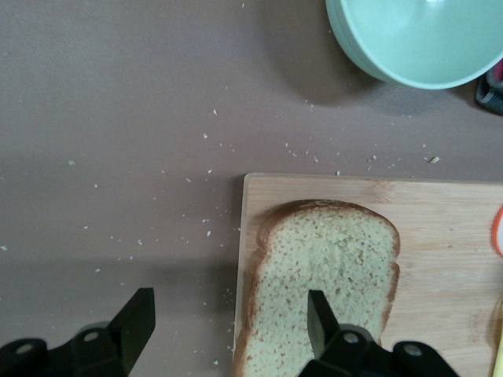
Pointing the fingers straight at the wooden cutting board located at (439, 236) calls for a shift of 6.2 inches right and 0.6 inches up.
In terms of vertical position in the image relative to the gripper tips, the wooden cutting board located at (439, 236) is further up.
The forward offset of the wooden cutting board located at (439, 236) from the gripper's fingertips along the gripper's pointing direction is 2.9 inches.
